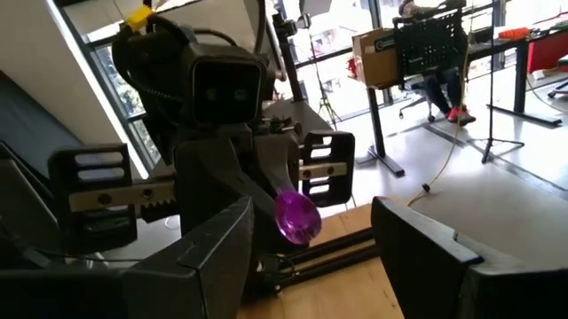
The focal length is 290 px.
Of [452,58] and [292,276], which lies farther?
[452,58]

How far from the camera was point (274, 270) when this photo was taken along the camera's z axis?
2.045ft

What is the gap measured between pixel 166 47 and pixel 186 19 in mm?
3218

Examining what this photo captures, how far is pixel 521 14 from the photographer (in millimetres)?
3668

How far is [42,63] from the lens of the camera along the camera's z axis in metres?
2.819

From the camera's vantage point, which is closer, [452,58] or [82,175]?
[82,175]

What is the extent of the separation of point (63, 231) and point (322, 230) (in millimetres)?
633

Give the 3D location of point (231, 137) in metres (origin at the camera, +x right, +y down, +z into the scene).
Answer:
(-0.036, -0.013, 0.177)

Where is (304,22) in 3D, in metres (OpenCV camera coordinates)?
(0.062, -0.562, 1.176)

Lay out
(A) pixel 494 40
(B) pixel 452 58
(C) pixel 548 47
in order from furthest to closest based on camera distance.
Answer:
(C) pixel 548 47 → (A) pixel 494 40 → (B) pixel 452 58

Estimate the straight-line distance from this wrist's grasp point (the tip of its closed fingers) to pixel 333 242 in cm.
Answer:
59.0

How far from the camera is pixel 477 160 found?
89.39 inches

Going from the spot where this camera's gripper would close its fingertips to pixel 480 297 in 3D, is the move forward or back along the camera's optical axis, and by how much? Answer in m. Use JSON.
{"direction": "back", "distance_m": 0.055}

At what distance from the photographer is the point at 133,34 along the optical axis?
0.205 m

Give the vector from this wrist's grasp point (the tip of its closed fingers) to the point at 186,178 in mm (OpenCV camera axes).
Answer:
(-65, -8, 44)

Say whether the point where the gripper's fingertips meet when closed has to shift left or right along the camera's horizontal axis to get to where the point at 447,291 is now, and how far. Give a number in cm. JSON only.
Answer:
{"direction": "right", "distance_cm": 2.5}

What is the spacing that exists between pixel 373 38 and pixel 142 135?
2928mm

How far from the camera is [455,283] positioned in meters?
0.061

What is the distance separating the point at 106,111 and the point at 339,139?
3576 millimetres

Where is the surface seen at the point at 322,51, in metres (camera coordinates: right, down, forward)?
(0.410, -1.345, 3.587)

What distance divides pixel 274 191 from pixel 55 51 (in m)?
3.692

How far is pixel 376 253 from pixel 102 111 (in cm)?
339.6

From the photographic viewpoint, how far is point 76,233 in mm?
150

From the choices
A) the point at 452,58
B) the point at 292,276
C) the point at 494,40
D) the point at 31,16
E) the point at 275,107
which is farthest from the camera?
the point at 31,16

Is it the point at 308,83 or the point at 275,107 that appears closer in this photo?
the point at 275,107

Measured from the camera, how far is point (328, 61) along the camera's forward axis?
3628mm

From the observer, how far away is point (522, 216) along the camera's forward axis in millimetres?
1676
